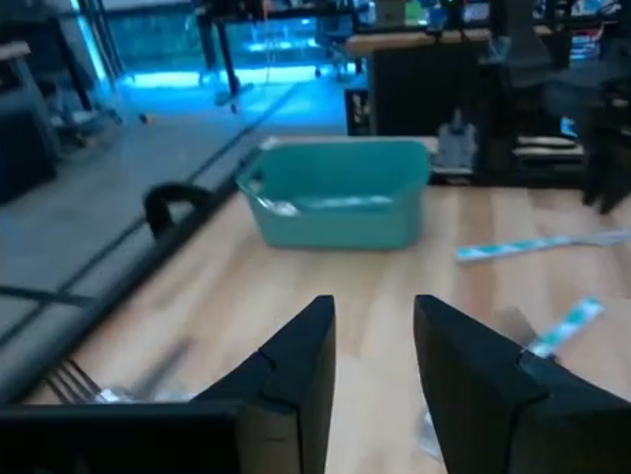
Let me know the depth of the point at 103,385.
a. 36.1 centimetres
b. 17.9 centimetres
a
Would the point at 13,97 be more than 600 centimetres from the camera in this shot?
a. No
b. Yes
a
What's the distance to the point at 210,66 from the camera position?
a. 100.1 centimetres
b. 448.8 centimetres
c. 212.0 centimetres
b
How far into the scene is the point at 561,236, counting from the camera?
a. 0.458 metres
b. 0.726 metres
a
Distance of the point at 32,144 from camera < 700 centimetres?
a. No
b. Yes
b
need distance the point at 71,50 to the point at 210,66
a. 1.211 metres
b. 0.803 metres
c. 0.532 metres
a
